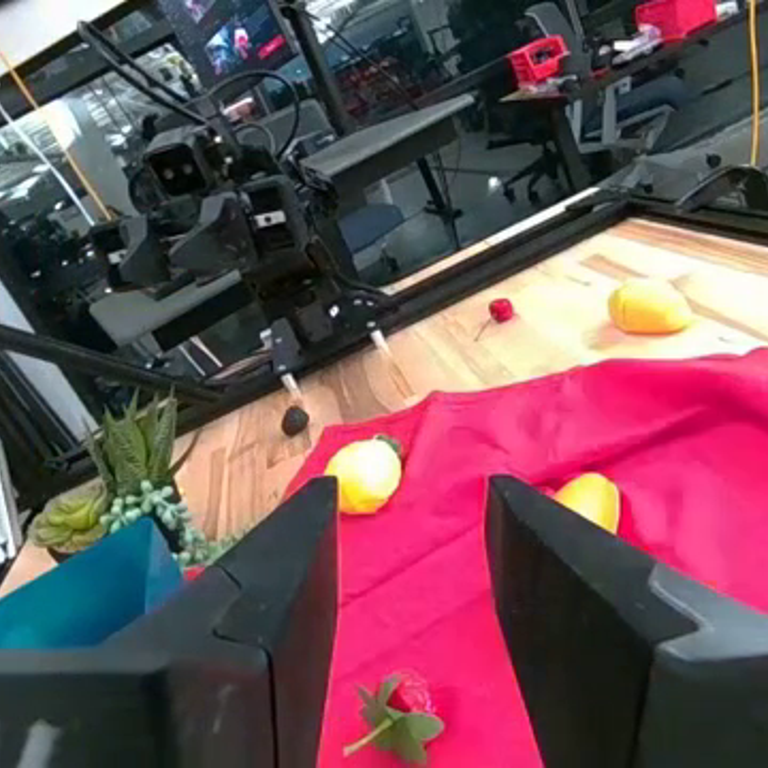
Operator: How far are you from the small strawberry located at <406, 724>? Measure from the fingertips. Answer in centimetres.
Robot: From the fingertips, the distance to the small strawberry located at <406, 724> comes to 20.7 cm.
